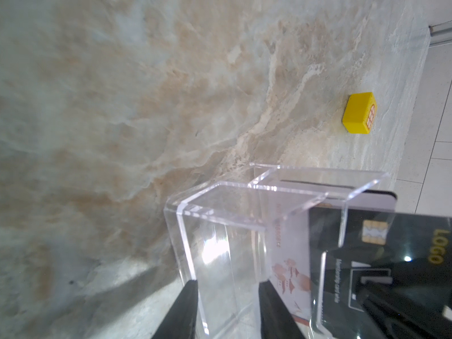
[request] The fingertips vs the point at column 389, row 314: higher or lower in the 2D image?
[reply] higher
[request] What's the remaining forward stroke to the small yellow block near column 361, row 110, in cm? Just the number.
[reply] 15
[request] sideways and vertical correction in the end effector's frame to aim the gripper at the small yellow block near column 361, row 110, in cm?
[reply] right: 14 / up: 6
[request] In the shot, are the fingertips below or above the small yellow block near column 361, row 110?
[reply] below
